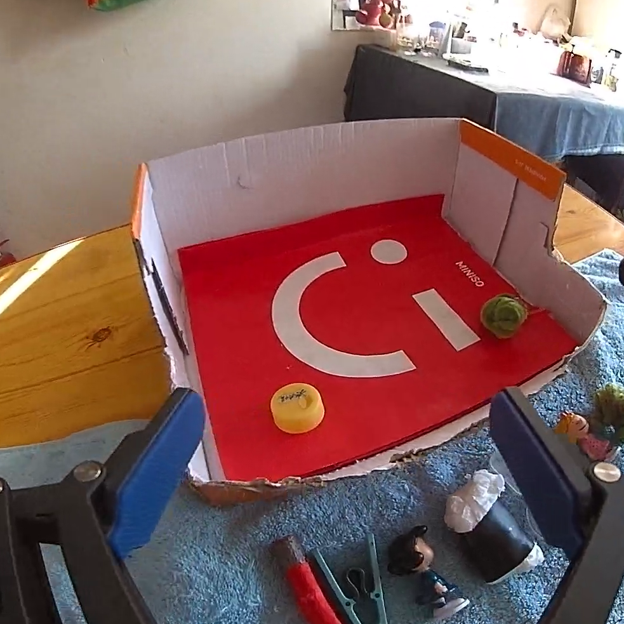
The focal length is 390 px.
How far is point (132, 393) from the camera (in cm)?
23.1
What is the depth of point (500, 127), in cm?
79.5
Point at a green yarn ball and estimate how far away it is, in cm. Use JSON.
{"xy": [503, 313], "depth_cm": 25.1}
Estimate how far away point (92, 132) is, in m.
0.959
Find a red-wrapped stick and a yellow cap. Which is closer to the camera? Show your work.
Red-wrapped stick: at (315, 596), depth: about 13.7 cm
Yellow cap: at (296, 407), depth: about 20.8 cm
Depths: 13.7 < 20.8
Answer: red-wrapped stick
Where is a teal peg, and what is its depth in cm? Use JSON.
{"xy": [362, 601], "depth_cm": 13.8}
